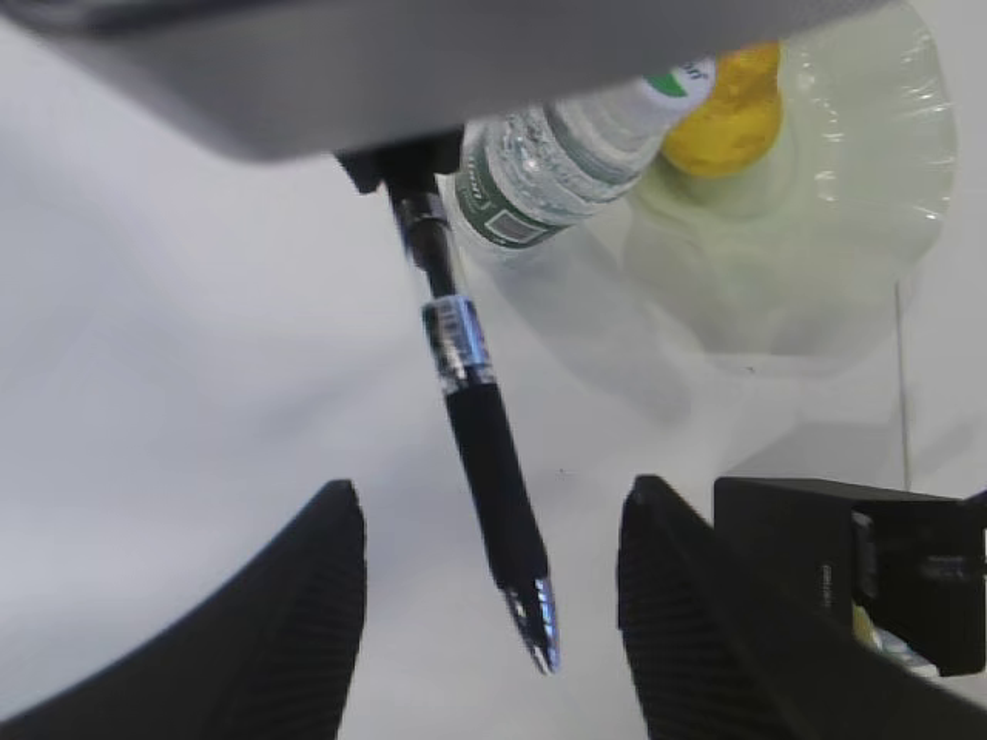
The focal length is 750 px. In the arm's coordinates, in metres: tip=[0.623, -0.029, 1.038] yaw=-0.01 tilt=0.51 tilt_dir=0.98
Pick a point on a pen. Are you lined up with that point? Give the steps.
Pen: at (478, 415)
Spot straight below the gripper: (324, 390)
Offset right in the picture ≈ 0.012 m
Offset up in the picture ≈ 0.009 m (measured parallel to the ground, though from here the point appears below the landing spot)
Picture right, in the arm's axes = (cos(yaw), sin(yaw)) = (cos(-0.01), sin(-0.01)) = (1.000, -0.010)
Picture up, in the arm's axes = (-sin(yaw), cos(yaw)) = (0.010, 1.000)
Move = offset right · picture right + offset up · picture up = 0.012 · (1.000, -0.010) + 0.009 · (0.010, 1.000) = (0.012, 0.009) m
Goal = tip + move = (0.623, -0.029) + (0.012, 0.009) = (0.635, -0.020) m
Distance to move = √(0.012² + 0.009²) = 0.015 m
Lined up (within 0.02 m)? 0.015 < 0.02, so yes
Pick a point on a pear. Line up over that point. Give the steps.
Pear: at (728, 125)
Spot straight below the gripper: (324, 390)
Offset right in the picture ≈ 0.194 m
Offset up in the picture ≈ 0.131 m
Picture right, in the arm's axes = (cos(yaw), sin(yaw)) = (cos(-0.01), sin(-0.01)) = (1.000, -0.010)
Picture up, in the arm's axes = (-sin(yaw), cos(yaw)) = (0.010, 1.000)
Move = offset right · picture right + offset up · picture up = 0.194 · (1.000, -0.010) + 0.131 · (0.010, 1.000) = (0.195, 0.129) m
Goal = tip + move = (0.623, -0.029) + (0.195, 0.129) = (0.818, 0.100) m
Distance to move = √(0.195² + 0.129²) = 0.234 m
Lined up before moving (within 0.02 m)? 0.234 ≥ 0.02, so no
